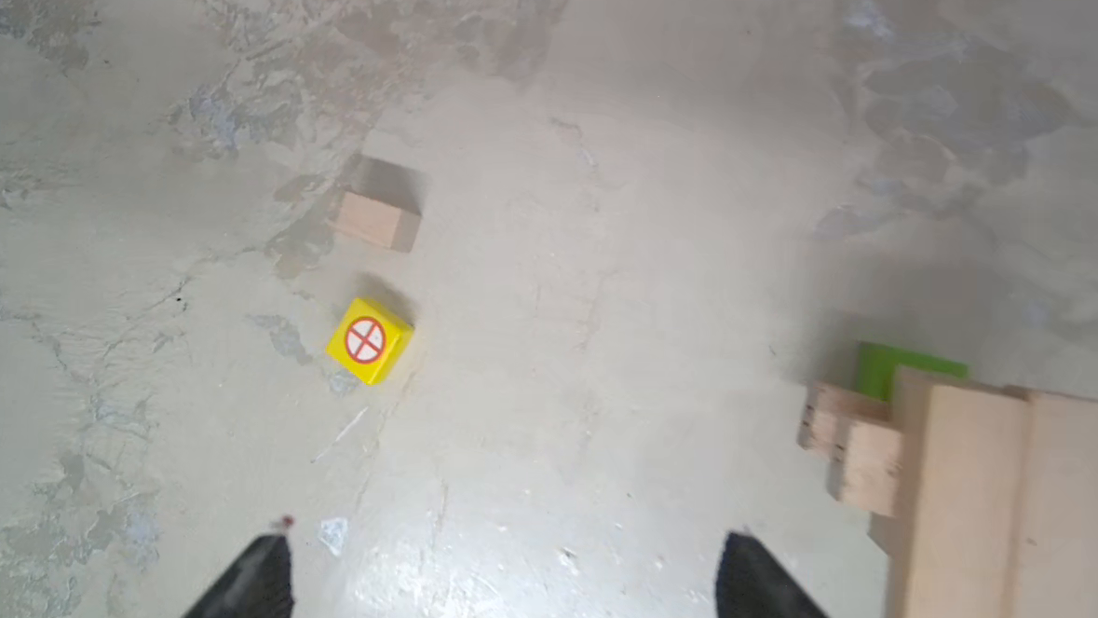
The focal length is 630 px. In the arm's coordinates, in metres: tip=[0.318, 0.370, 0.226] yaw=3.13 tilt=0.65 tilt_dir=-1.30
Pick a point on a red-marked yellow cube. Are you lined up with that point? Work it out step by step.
Red-marked yellow cube: pixel (369, 342)
Where the gripper would land if lowered straight down: (590, 411)
Gap right in the picture ≈ -0.101 m
Gap up in the picture ≈ 0.031 m
Picture right, in the arm's axes = (cos(yaw), sin(yaw)) = (cos(3.13), sin(3.13)) = (-1.000, 0.012)
Picture up, in the arm's axes = (-sin(yaw), cos(yaw)) = (-0.012, -1.000)
Move = gap right · picture right + gap up · picture up = -0.101 · (-1.000, 0.012) + 0.031 · (-0.012, -1.000) = (0.101, -0.032) m
Goal = tip + move = (0.318, 0.370) + (0.101, -0.032) = (0.419, 0.338) m
Length of the move = √(0.101² + (-0.032)²) = 0.106 m
Lined up (within 0.02 m)? 0.106 ≥ 0.02, so no
